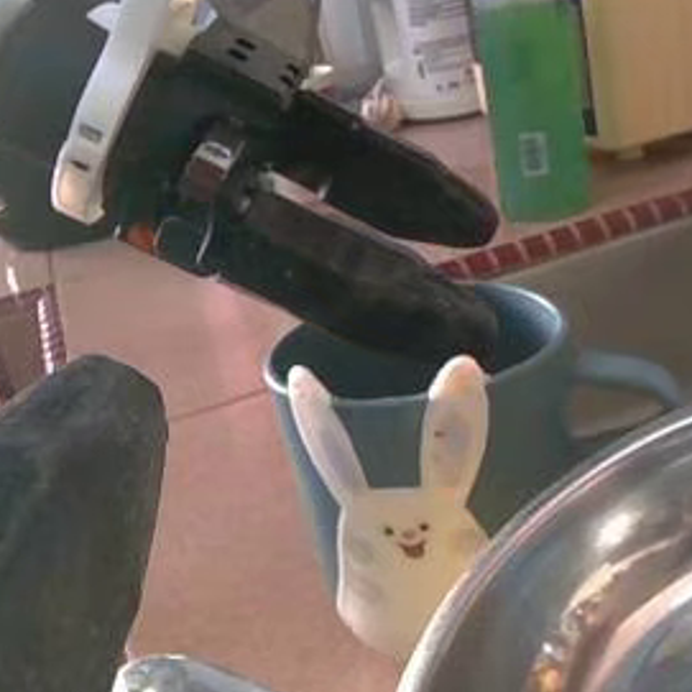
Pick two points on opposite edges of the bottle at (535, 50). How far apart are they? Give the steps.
Real size ≈ 6.1 cm
Edges: (481, 58), (580, 44)
Size in the image = √((580 - 481)² + (58 - 44)²) = 100 px
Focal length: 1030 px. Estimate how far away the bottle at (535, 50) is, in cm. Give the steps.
Distance = focal length × real size / size in the image = 1030 × 6.1 / 100 = 62.8 cm
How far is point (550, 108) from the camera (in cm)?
63.4
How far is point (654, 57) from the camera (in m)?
0.69
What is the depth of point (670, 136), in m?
0.72
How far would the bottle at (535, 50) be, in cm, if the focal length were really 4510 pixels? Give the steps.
Distance = focal length × real size / size in the image = 4510 × 6.1 / 100 = 275.1 cm
